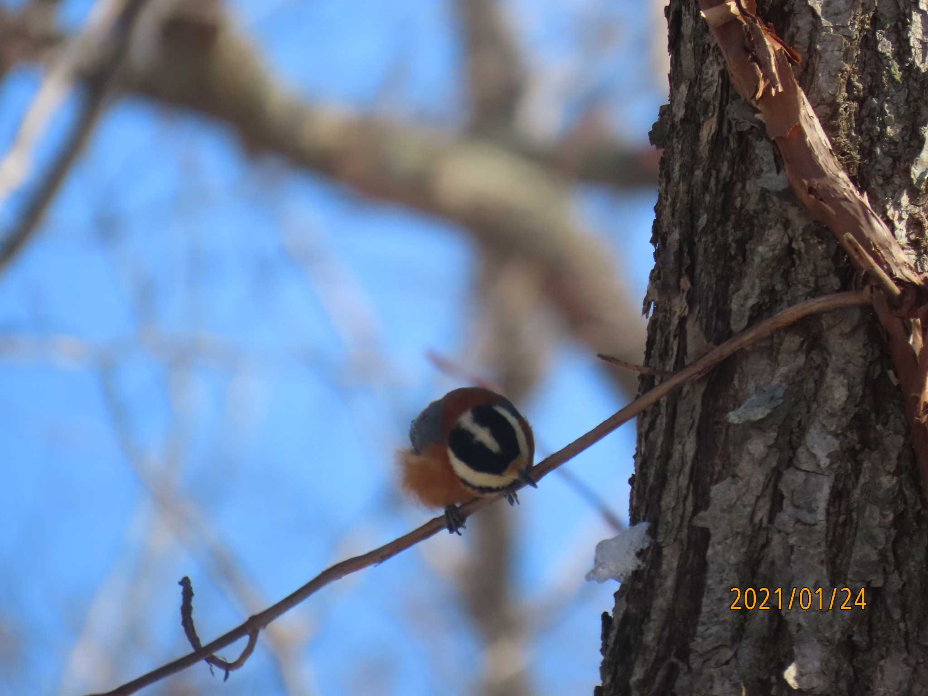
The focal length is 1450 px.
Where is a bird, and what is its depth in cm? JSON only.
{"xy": [466, 452], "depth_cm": 79.6}
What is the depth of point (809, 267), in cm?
55.2
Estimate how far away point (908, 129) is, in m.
0.55
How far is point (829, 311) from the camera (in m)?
0.55
